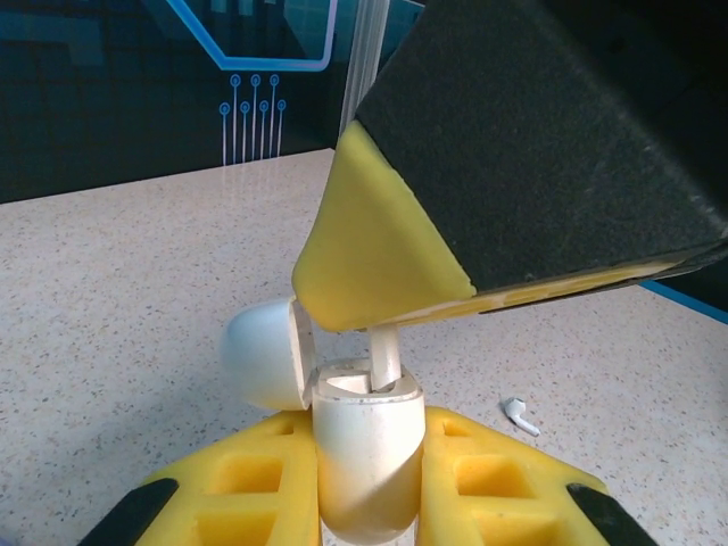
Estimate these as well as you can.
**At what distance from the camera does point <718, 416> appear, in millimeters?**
389 millimeters.

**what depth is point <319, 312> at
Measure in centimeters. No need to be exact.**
9 centimeters.

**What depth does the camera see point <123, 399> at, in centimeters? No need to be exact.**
30 centimeters.

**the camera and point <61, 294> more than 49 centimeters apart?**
No.

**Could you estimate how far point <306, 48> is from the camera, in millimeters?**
715 millimeters.

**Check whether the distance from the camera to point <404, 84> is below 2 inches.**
No.

